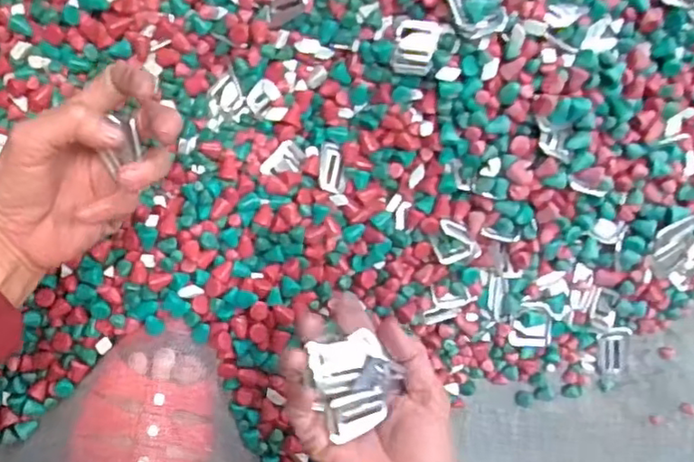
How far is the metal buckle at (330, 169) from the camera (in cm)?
47.7
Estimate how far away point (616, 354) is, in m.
0.512
